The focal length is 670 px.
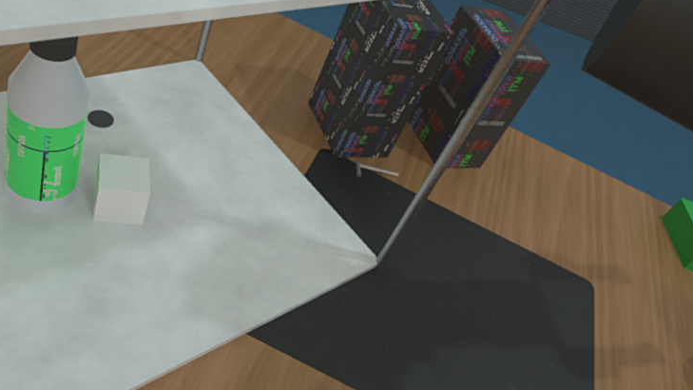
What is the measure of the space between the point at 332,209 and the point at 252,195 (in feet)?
0.260

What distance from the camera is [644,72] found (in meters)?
0.387

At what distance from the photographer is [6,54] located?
64.5 cm

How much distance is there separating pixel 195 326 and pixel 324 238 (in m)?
0.159

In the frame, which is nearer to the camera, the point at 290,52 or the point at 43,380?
the point at 43,380

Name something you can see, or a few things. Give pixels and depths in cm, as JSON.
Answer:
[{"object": "cube", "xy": [122, 189], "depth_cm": 52.0}, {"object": "hex key", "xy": [374, 168], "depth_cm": 72.1}, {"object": "box", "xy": [466, 81], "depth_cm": 72.2}]

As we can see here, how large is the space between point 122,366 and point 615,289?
521 millimetres

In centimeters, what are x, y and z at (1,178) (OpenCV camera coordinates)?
(-27.7, -1.3, 53.4)

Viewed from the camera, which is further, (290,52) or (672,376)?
(290,52)

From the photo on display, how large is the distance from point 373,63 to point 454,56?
13.2cm

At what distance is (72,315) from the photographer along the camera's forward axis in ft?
1.557

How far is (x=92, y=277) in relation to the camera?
50.2 centimetres

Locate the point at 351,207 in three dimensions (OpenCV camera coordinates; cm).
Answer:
(0.5, 1.3, 67.0)

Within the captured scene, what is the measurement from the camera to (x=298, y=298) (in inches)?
22.03

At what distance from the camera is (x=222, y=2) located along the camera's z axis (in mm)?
255

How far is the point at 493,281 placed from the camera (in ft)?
2.200

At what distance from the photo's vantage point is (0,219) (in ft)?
1.665
